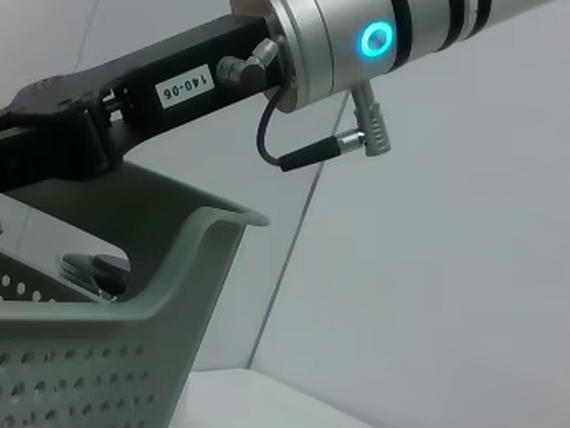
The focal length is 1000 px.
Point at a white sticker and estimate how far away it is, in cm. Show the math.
Position in the image: (190, 85)
Edge pixels: (159, 97), (210, 76)
Size in the image = √((210 − 159)² + (97 − 76)²) = 55 px
Actual size ≈ 2.2 cm
Depth = focal length × actual size ÷ size in the image = 1000 × 2.2 ÷ 55 = 40.0 cm
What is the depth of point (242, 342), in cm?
97.8
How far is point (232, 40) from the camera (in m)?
0.394
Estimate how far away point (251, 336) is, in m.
0.990
